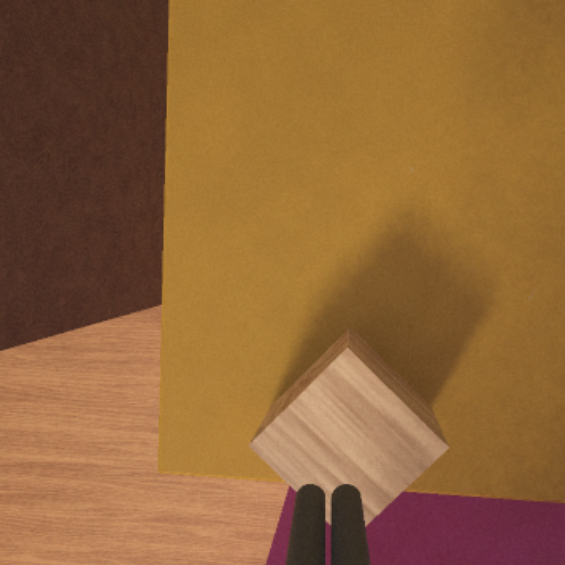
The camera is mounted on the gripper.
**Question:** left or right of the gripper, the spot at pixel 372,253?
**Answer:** right

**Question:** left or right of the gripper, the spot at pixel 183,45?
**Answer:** left

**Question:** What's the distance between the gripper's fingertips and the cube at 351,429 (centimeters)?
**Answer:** 7.8

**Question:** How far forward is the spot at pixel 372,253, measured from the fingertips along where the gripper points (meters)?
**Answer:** 0.121

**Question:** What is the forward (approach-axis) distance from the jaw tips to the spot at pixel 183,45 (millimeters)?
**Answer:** 122

